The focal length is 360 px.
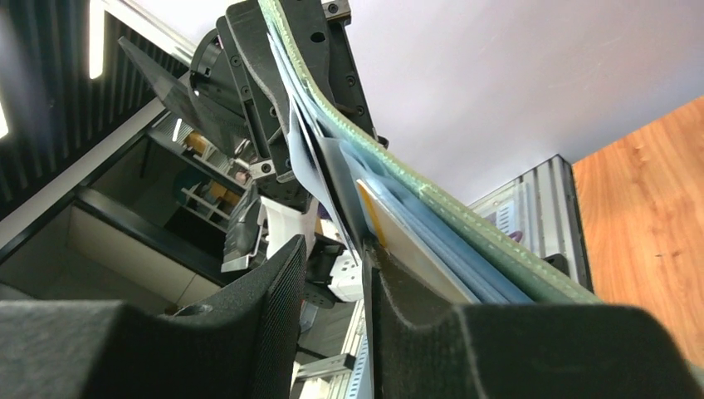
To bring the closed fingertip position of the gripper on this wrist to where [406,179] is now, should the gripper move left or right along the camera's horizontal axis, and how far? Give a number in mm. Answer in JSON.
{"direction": "right", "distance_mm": 21}

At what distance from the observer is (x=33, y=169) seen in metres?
3.239

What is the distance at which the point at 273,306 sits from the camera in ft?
0.282

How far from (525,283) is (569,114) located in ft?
1.895

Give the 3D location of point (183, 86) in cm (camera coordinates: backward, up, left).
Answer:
(-56.0, 17.4, 26.0)

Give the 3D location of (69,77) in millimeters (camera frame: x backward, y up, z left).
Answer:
(-2973, 1005, 2351)

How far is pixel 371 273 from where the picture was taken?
3.97 inches

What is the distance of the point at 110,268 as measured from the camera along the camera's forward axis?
4.021 meters

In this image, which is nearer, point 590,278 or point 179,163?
point 590,278

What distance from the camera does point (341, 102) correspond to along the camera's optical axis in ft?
0.660

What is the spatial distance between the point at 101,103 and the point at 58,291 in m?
2.126

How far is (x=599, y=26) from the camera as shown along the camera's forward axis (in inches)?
18.20

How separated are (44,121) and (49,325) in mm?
3984

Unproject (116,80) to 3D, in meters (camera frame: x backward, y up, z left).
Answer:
(-3.507, 1.160, 2.301)

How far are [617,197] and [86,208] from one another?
435.9 centimetres

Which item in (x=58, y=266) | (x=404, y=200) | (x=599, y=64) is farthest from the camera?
(x=58, y=266)

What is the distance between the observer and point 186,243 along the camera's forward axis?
391.8cm

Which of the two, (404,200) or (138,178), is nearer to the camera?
(404,200)

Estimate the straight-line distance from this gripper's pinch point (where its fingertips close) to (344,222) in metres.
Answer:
0.021

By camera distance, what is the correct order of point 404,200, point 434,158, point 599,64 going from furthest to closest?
point 434,158
point 599,64
point 404,200

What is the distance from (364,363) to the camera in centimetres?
74.5

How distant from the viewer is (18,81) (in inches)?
101.93

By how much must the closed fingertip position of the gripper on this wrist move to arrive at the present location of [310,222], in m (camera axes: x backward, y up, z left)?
(-0.275, -0.010, 0.040)

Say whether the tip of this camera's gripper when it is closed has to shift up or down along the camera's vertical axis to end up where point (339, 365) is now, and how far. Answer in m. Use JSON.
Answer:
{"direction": "down", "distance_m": 0.349}

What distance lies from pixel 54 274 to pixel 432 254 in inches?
202.11

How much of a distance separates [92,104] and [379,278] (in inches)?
166.56
